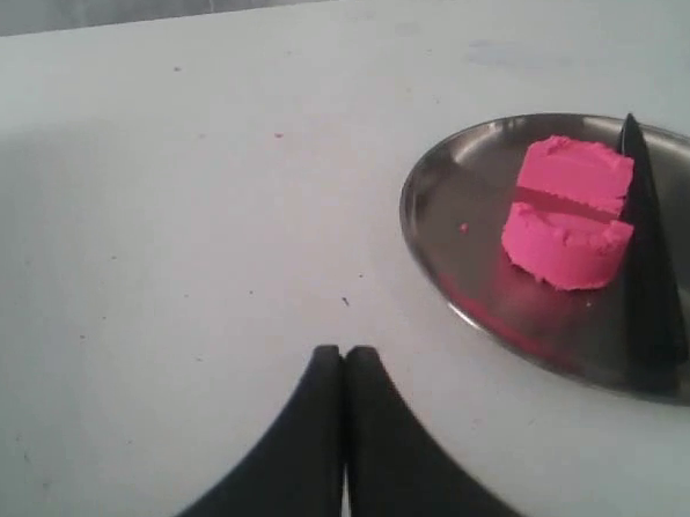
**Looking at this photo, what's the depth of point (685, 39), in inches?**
23.7 in, roughly.

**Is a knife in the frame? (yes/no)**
yes

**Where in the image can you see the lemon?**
I don't see any lemon in this image.

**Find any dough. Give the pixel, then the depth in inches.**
(562, 248), 12.4 in

